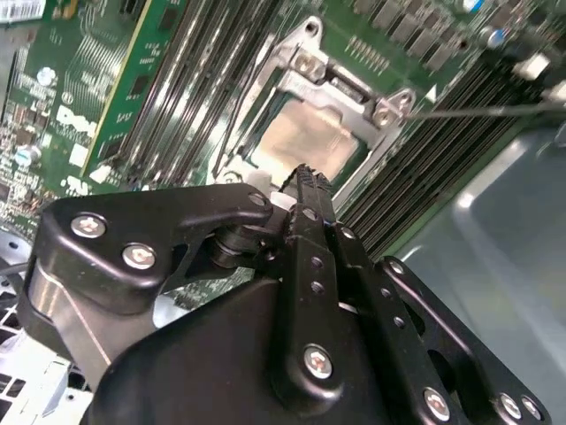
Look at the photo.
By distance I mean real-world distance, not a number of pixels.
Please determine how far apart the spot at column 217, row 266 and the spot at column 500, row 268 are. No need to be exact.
about 0.13 m
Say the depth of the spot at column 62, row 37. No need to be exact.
about 0.15 m
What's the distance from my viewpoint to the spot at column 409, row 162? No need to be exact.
about 0.19 m
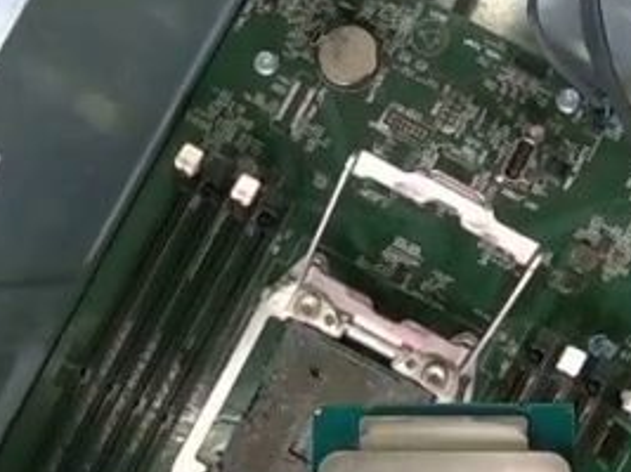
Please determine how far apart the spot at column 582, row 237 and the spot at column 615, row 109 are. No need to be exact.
about 0.05 m
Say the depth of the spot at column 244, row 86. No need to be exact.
about 0.31 m
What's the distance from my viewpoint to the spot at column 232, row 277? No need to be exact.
about 0.31 m
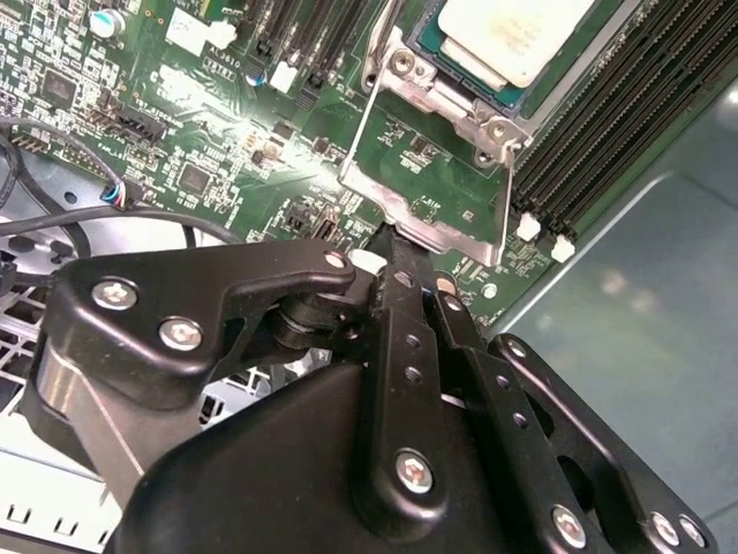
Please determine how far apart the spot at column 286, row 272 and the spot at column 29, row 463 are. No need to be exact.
about 0.15 m
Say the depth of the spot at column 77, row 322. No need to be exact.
about 0.06 m
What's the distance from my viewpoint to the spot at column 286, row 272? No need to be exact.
about 0.10 m
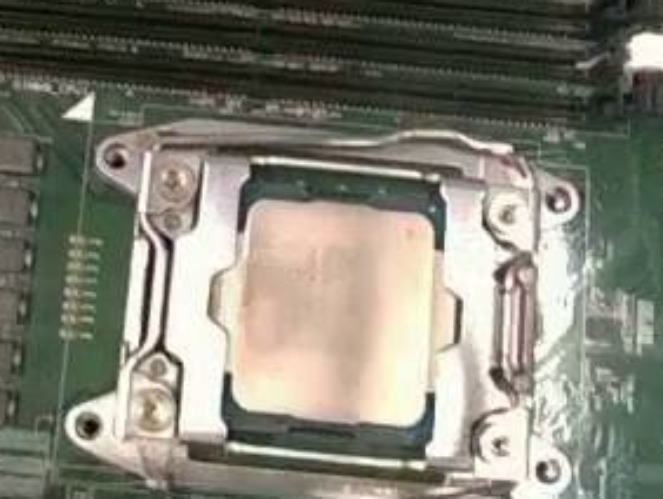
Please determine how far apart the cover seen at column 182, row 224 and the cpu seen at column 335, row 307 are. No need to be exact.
about 0.04 m
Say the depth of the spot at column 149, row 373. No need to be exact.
about 0.19 m
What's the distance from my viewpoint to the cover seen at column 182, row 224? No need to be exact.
about 0.19 m
